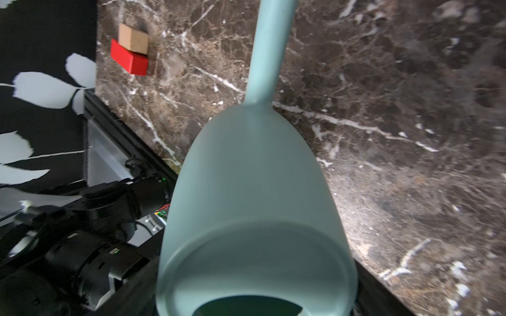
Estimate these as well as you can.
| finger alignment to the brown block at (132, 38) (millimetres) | left: 187 / up: 126 |
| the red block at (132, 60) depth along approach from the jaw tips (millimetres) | 263 |
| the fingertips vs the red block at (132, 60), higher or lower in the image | lower |
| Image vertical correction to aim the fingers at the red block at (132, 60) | up |
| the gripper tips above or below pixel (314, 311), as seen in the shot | above |
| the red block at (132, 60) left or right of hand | left |
